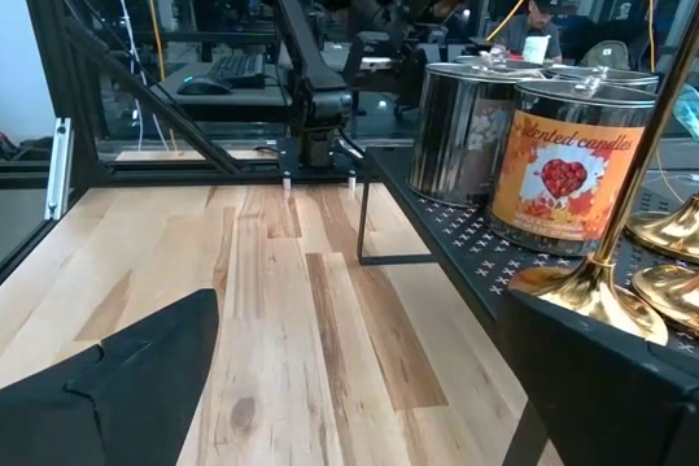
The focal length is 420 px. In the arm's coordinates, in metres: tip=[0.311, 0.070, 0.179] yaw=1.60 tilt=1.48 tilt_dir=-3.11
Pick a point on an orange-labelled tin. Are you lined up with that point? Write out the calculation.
Orange-labelled tin: at (566, 161)
Going straight down, the gripper lands: below the picture
Error right in the picture ≈ 0.121 m
Error up in the picture ≈ 0.134 m
Picture right, in the arm's axes = (cos(yaw), sin(yaw)) = (cos(1.60), sin(1.60)) = (-0.029, 1.000)
Picture up, in the arm's axes = (-sin(yaw), cos(yaw)) = (-1.000, -0.029)
Move = error right × picture right + error up × picture up = 0.121 × (-0.029, 1.000) + 0.134 × (-1.000, -0.029) = (-0.138, 0.117) m
Goal = tip + move = (0.311, 0.070) + (-0.138, 0.117) = (0.173, 0.187) m
Length of the move = √((-0.138)² + 0.117²) = 0.181 m
Lined up (within 0.02 m)? 0.181 ≥ 0.02, so no
